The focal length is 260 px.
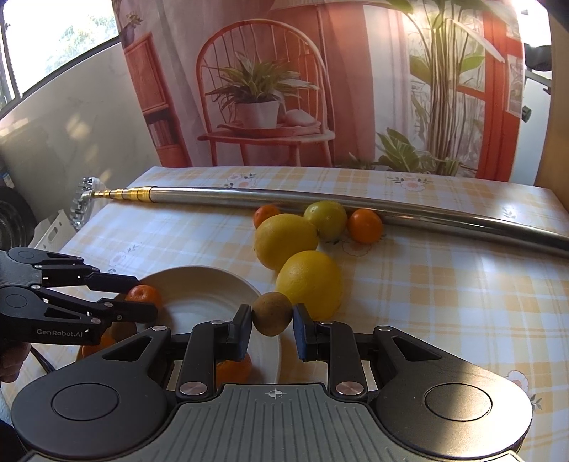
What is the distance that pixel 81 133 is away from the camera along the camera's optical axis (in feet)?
3.13

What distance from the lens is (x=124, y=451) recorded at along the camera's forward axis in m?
0.03

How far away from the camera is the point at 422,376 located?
0.06 metres

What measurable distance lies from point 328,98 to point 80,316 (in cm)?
67.5

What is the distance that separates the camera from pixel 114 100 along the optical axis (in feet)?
3.07

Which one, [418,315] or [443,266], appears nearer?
[418,315]

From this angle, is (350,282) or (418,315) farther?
(350,282)

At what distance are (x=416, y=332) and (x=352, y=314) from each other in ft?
0.19

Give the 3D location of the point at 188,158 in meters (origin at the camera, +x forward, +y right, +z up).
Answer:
(0.918, -0.316, 0.337)

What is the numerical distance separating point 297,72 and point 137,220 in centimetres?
51.8

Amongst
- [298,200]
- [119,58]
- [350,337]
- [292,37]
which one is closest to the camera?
[350,337]

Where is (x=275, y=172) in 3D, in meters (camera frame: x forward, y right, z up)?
(0.448, 0.004, 0.132)

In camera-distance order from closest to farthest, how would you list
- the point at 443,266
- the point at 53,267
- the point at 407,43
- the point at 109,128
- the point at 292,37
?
the point at 53,267 < the point at 443,266 < the point at 407,43 < the point at 292,37 < the point at 109,128

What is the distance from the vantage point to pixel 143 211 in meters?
0.43

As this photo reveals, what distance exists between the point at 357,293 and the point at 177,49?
0.85 m

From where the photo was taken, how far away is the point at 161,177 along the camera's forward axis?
1.754ft

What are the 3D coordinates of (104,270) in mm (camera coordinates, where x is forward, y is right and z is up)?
(325, -242, -32)

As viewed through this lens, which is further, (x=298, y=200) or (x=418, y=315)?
(x=298, y=200)

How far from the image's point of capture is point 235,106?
705mm

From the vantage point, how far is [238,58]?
0.59m

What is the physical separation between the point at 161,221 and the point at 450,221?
0.40m

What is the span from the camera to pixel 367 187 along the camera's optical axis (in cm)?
36.1

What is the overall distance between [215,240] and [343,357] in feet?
0.90
